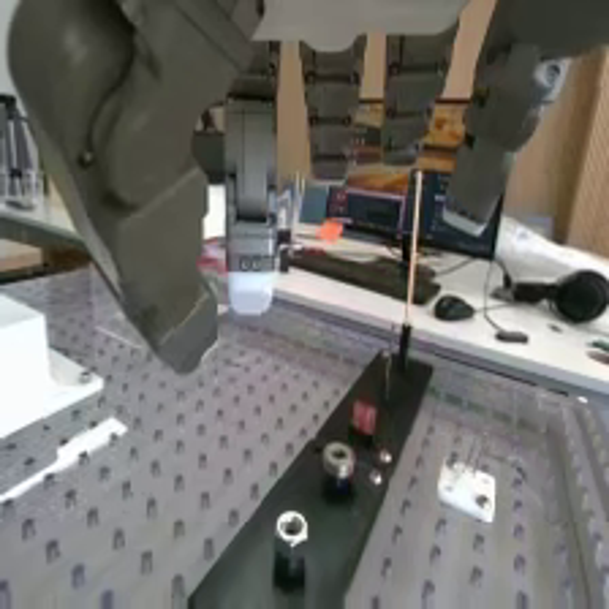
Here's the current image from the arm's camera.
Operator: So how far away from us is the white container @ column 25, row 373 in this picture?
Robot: 31.5 centimeters
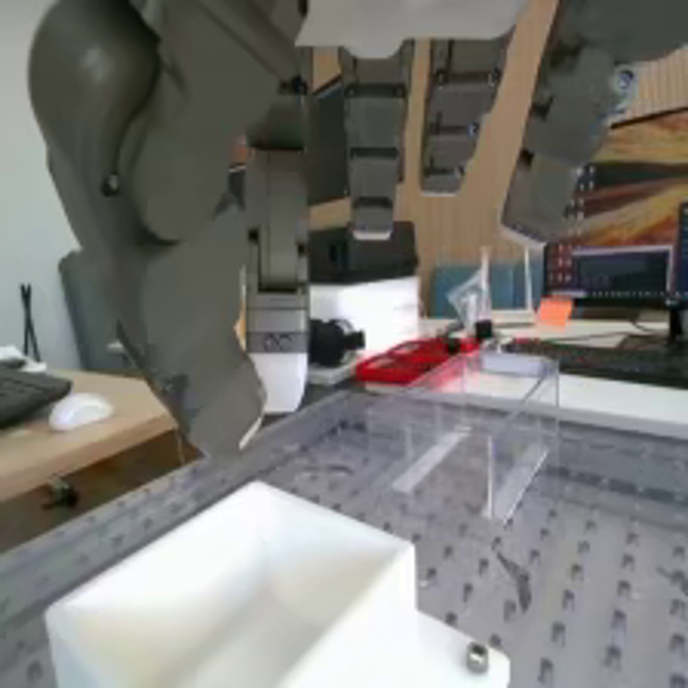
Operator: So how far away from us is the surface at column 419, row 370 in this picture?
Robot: 89.1 centimeters
